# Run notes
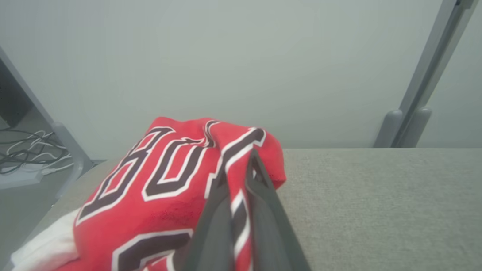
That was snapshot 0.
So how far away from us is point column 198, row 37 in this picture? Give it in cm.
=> Looks like 45.5 cm.
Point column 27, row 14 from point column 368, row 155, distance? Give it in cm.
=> That's roughly 69.9 cm.
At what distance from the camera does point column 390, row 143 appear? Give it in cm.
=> 55.8 cm or so.
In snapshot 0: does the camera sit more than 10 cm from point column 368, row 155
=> yes
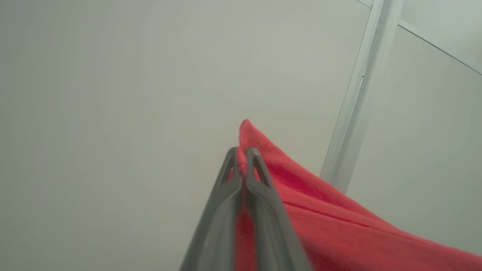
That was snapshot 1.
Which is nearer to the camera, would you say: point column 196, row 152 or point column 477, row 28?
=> Point column 196, row 152 is the nearer one.
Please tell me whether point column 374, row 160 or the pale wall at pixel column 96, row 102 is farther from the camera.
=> Point column 374, row 160 is the farther one.
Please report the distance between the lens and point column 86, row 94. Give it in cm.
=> Depth: 36.4 cm.
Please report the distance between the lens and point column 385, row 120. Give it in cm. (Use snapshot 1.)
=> Estimated at 48.2 cm.
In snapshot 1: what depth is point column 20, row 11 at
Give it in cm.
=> Maybe 34.1 cm.
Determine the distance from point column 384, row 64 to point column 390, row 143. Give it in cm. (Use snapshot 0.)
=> It's about 21.9 cm.
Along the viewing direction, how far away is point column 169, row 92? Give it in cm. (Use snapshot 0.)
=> Estimated at 54.7 cm.
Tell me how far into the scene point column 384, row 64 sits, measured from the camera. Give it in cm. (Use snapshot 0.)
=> Point column 384, row 64 sits about 45.9 cm away.
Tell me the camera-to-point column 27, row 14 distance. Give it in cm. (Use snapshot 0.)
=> Estimated at 44.7 cm.
